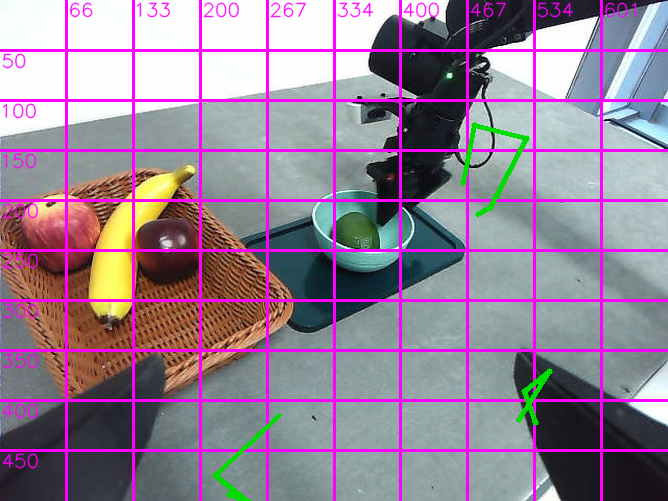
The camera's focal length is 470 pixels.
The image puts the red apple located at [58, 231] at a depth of 46.5 cm.
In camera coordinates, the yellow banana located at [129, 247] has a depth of 48.8 cm.
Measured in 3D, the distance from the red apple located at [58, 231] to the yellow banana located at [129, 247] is 6.4 cm.
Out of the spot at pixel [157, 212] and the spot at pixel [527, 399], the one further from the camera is the spot at pixel [157, 212].
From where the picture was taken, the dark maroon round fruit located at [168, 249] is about 47.4 cm away.
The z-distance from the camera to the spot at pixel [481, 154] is 84.0 cm.
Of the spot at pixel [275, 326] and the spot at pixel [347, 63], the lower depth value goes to the spot at pixel [275, 326].
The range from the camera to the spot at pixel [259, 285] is 46.4 cm.
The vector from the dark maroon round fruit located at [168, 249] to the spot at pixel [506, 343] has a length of 36.6 cm.
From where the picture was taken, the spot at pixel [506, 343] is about 51.4 cm away.
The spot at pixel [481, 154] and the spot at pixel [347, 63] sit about 37.8 cm from each other.
